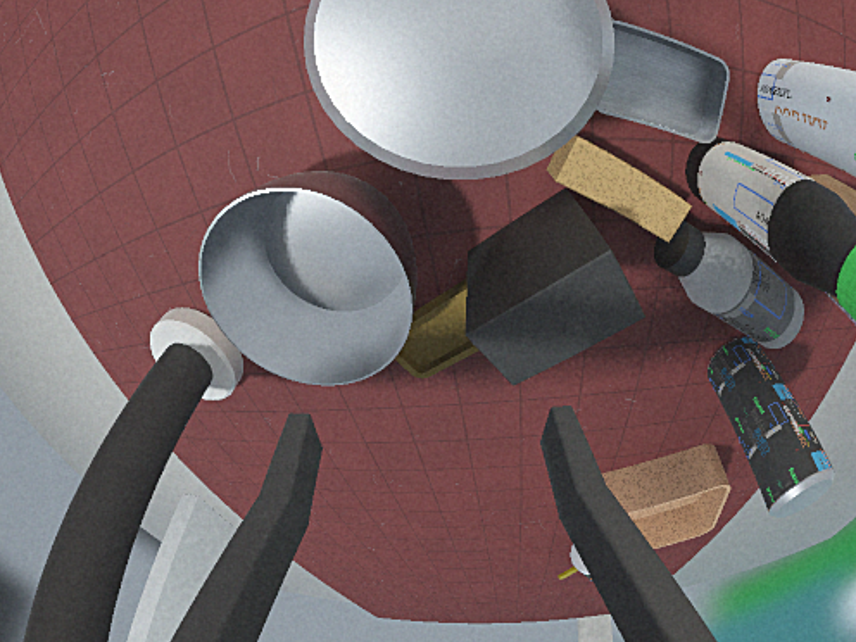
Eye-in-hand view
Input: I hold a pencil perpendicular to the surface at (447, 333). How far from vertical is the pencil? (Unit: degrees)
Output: ~0 degrees.
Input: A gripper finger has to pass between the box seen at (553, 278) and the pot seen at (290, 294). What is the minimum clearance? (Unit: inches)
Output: ~1.0in.
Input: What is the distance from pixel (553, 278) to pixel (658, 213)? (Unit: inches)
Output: ~3.3in.
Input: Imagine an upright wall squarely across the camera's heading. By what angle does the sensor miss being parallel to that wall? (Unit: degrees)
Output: ~54 degrees.
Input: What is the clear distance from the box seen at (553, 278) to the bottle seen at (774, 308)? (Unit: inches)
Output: ~1.2in.
